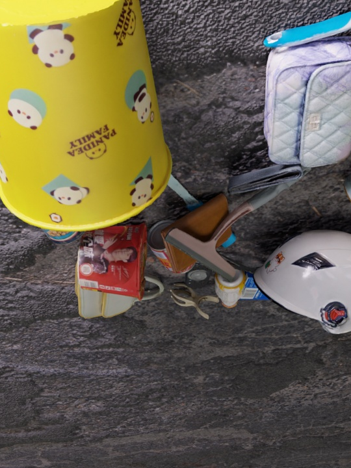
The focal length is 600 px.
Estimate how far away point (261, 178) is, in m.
0.944
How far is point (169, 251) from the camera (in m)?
1.058
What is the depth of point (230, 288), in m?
1.196
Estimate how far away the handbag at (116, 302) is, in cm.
118.7
